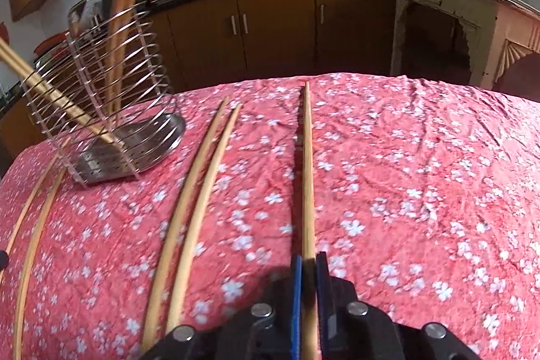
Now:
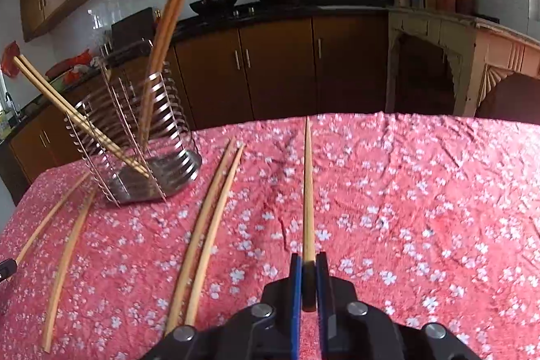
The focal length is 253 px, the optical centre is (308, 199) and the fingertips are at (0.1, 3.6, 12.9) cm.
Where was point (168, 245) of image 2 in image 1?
[139, 241]
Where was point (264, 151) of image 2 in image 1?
[266, 113]
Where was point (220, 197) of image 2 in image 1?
[208, 171]
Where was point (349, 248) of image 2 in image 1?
[390, 245]
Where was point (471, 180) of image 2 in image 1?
[514, 162]
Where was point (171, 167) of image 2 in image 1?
[146, 133]
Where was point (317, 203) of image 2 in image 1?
[340, 182]
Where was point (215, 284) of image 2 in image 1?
[201, 301]
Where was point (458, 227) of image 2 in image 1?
[512, 220]
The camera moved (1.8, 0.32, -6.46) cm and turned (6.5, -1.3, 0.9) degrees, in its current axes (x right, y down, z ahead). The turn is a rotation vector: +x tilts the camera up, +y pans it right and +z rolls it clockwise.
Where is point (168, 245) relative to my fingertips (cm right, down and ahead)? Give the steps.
In image 1: (139, 241)
Lens distortion: large, but it has little effect on this depth
With the camera's turn undone = (139, 241) rotated by (-6.5, 1.3, -0.9) degrees = (144, 273)
Disparity in y = 273 − 245 = 28 px
Pixels from centre = 273 − 199 = 74 px
Depth = (focal length × move down − pixels from centre × move ahead) ÷ disparity = (253 × 0.32 − 74 × (-6.46)) ÷ 28 = (80.96 − (-478.04)) ÷ 28 = 559 ÷ 28 = 20.0 cm
Right of the camera ≈ -12.6 cm
Down from the camera ≈ 4.2 cm
From the fingertips = (right, down, depth) − fingertips = (-12.6, 4.2, 20.0) − (0.1, 3.6, 12.9) = (-12.7, 0.6, 7.1) cm
Between the fingers? no
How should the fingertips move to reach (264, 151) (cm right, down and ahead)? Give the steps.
In image 1: (266, 113)
Lens distortion: small
With the camera's turn undone = (266, 113) rotated by (-6.5, 1.3, -0.9) degrees = (272, 145)
Disparity in x = 272 − 264 = 8 px, too small to triangulate
Estimated depth ≈ 30.5 cm
Right of the camera = (x − centre x) × depth ÷ focal length = (264 − 308) × 30.5 ÷ 253 = -5.3 cm
Down from the camera = (y − centre y) × depth ÷ focal length = (151 − 199) × 30.5 ÷ 253 = -5.8 cm
From the fingertips = (right, down, depth) − fingertips = (-5.3, -5.8, 30.5) − (0.1, 3.6, 12.9) = (-5.4, -9.4, 17.6) cm
Between the fingers? no
